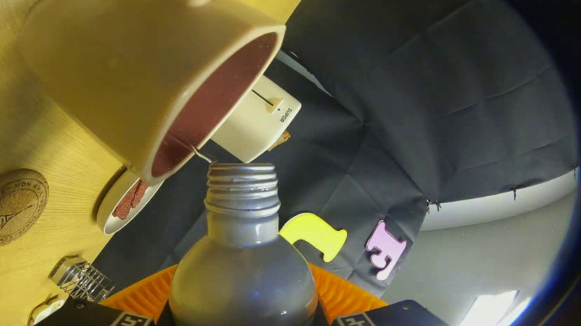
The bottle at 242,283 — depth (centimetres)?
Around 7.1 centimetres.
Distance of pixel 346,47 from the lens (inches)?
The depth is 28.3 inches.
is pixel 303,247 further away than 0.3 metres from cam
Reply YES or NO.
YES
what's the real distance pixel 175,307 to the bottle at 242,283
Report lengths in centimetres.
I get 3.7 centimetres.
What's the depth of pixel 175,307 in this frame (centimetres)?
Roughly 7.0 centimetres.
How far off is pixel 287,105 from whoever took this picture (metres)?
Depth: 0.404 metres.
